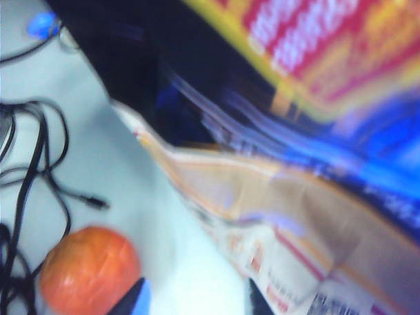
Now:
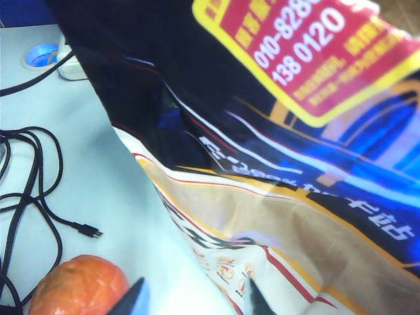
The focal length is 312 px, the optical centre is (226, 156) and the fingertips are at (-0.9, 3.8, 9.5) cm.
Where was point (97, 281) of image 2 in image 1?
[105, 252]
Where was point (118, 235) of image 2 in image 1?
[126, 208]
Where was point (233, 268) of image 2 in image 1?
[242, 245]
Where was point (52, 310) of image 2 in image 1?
[61, 280]
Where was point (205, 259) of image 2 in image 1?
[215, 233]
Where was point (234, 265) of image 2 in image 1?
[243, 242]
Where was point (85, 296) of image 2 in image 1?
[94, 267]
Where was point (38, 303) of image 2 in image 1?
[48, 273]
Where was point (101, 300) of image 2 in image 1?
[109, 271]
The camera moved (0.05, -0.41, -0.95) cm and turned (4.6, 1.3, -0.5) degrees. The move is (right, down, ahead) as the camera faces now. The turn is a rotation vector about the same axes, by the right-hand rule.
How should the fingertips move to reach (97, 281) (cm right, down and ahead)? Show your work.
In image 1: (105, 252)
Lens distortion: small
With the camera's turn undone = (105, 252) rotated by (-4.6, -1.3, 0.5) degrees = (92, 280)
Shift in x = 92 − 97 = -5 px, too small to triangulate
Depth ≈ 24.3 cm
Right of the camera = (x − centre x) × depth / focal length = (97 − 226) × 24.3 / 312 = -10.0 cm
Down from the camera = (y − centre y) × depth / focal length = (281 − 156) × 24.3 / 312 = 9.7 cm
Offset = (right, down, depth) − fingertips = (-10.0, 9.7, 24.3) − (-0.9, 3.8, 9.5) = (-9.1, 5.9, 14.8) cm
Is that point where the fingertips would close? no
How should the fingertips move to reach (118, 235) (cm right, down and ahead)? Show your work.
In image 1: (126, 208)
Lens distortion: small
With the camera's turn undone = (126, 208) rotated by (-4.6, -1.3, 0.5) degrees = (116, 234)
Shift in x = 116 − 118 = -2 px, too small to triangulate
Depth ≈ 33.3 cm
Right of the camera = (x − centre x) × depth / focal length = (118 − 226) × 33.3 / 312 = -11.5 cm
Down from the camera = (y − centre y) × depth / focal length = (235 − 156) × 33.3 / 312 = 8.4 cm
Offset = (right, down, depth) − fingertips = (-11.5, 8.4, 33.3) − (-0.9, 3.8, 9.5) = (-10.6, 4.6, 23.8) cm
Is that point where the fingertips would close? no
